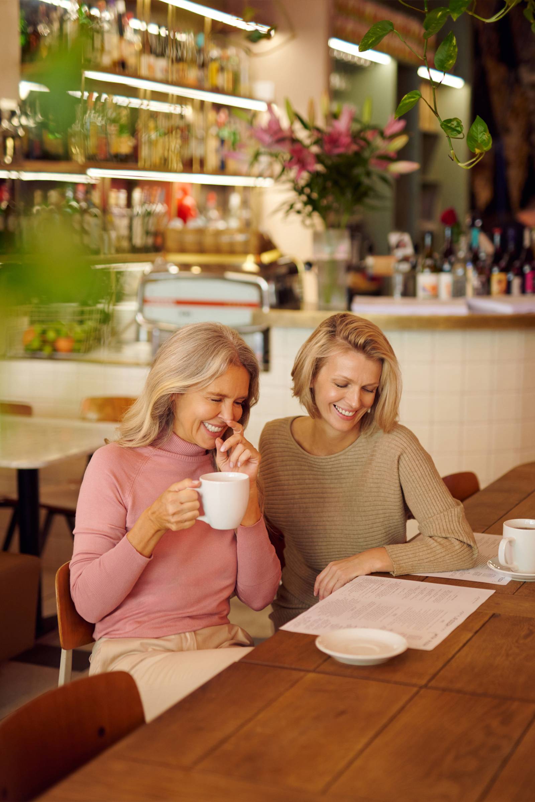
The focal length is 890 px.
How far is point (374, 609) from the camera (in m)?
1.40
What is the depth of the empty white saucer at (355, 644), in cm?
119.5
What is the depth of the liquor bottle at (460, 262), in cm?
416.4
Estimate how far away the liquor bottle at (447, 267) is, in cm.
414.8
